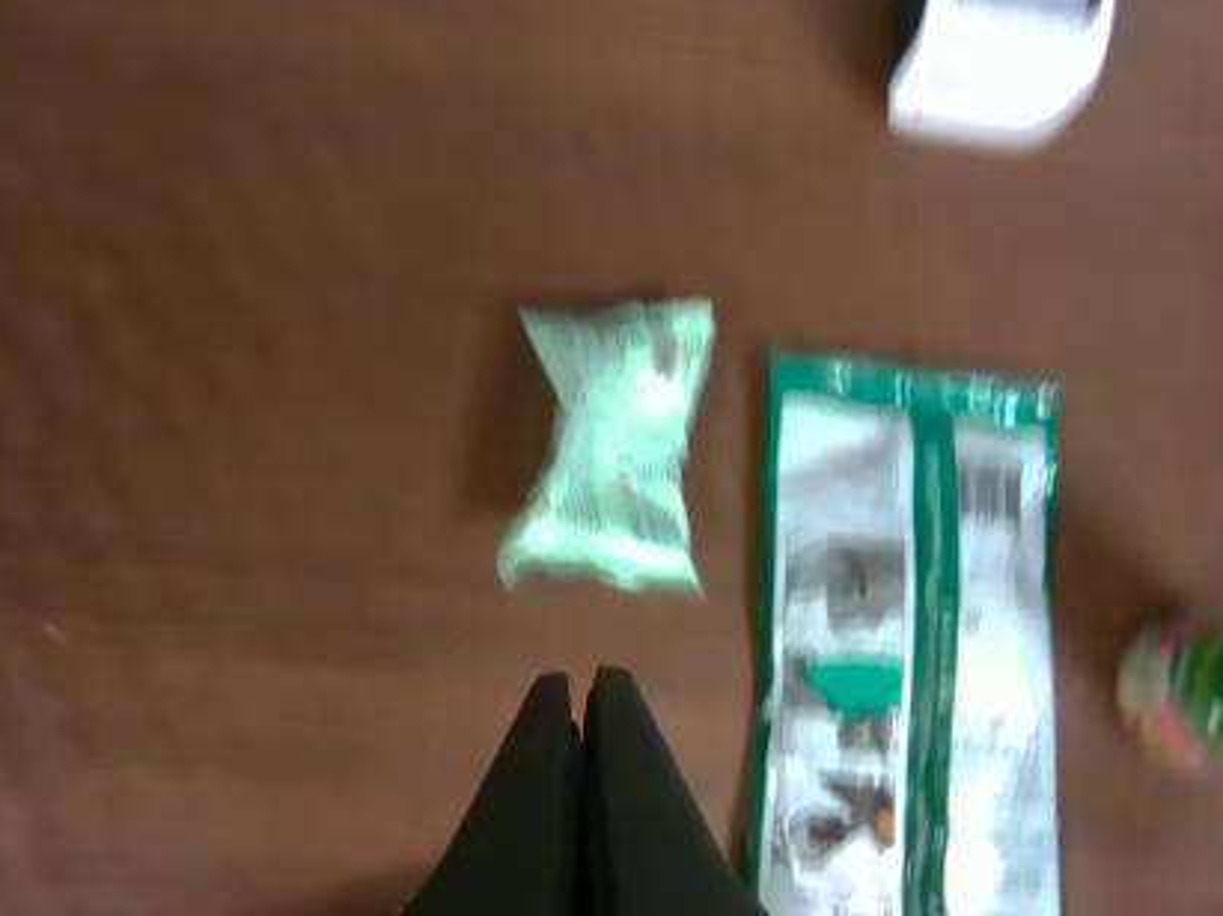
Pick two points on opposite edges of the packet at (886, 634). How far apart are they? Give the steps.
True span ≈ 12.5 cm
Edge pixels: (769, 634), (1048, 634)
Span in the image = 1048 - 769 = 279 px
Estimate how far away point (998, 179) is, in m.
0.490
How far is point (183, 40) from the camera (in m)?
0.452
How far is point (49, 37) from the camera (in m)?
0.444
